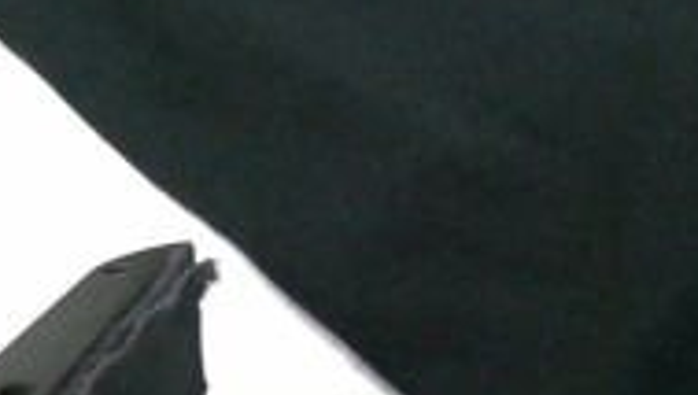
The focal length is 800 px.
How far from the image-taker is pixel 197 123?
0.135m

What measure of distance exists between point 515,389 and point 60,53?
106 millimetres

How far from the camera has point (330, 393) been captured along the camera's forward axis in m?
0.113

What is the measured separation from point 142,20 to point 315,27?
0.109 ft

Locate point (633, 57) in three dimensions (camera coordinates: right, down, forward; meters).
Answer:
(0.048, -0.024, 0.134)

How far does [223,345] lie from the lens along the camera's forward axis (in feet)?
0.387

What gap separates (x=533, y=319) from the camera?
0.108m

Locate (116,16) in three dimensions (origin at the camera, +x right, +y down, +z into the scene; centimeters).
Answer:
(-4.2, -3.2, 15.6)

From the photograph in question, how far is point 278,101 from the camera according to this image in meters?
0.134

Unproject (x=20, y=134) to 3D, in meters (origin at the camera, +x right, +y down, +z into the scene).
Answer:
(-0.058, -0.011, 0.151)

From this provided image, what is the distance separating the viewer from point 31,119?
15.3 cm

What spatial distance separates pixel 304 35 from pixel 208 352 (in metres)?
0.057

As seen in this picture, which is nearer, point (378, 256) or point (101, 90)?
point (378, 256)

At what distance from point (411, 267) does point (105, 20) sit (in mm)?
80

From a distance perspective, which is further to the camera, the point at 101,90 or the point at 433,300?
the point at 101,90

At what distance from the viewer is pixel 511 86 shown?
13.2cm

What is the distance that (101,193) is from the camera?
143mm

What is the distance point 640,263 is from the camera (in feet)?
0.362

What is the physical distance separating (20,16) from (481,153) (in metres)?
0.096

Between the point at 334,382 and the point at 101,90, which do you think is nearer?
the point at 334,382
